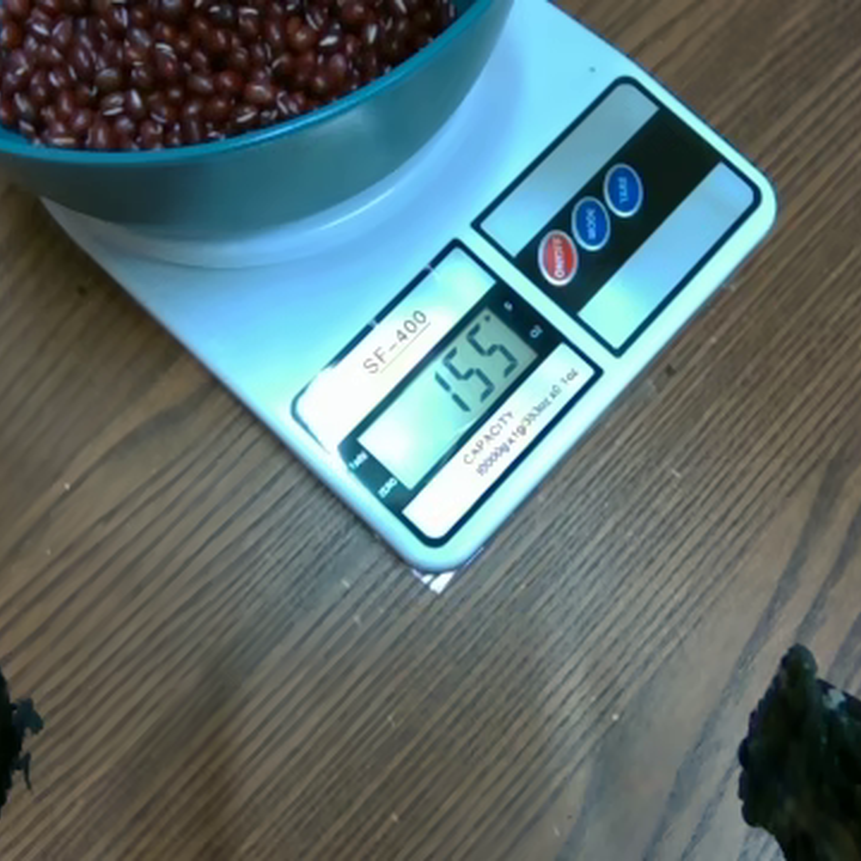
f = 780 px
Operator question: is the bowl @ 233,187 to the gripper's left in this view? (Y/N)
Y
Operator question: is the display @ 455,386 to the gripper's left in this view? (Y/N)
N
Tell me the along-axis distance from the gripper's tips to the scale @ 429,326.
Something like 13.5 cm.
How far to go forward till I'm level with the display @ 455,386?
Estimated 12.5 cm.
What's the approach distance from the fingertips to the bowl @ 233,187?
Something like 9.1 cm.
